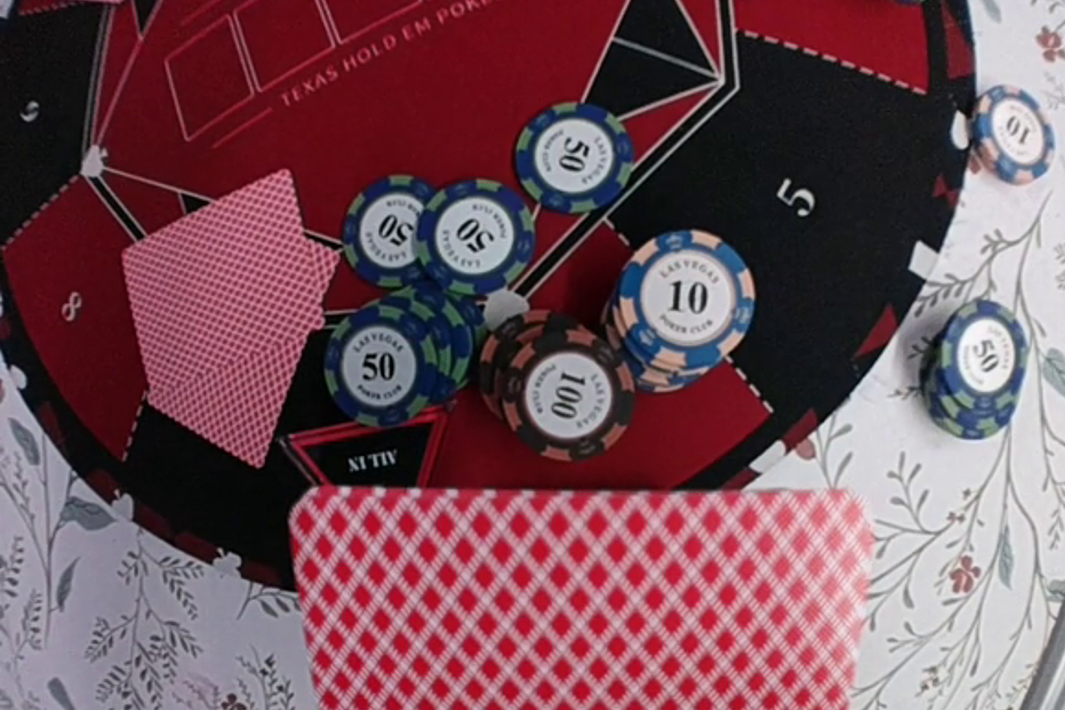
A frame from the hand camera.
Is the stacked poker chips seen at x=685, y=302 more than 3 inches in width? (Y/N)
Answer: N
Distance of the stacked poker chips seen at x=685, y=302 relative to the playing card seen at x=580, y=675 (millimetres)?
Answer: Roughly 133 millimetres.
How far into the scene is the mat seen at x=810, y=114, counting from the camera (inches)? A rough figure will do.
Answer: Estimated at 8 inches.
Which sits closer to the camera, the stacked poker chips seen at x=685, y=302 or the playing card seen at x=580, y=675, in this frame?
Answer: It looks like the playing card is nearer.
